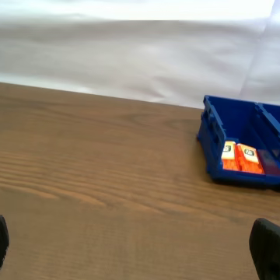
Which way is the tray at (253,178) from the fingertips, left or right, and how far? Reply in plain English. The TCP must translate sideways to align with the tray at (253,178), by 0.175 m to the right.
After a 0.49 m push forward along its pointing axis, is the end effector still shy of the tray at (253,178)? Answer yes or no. No.
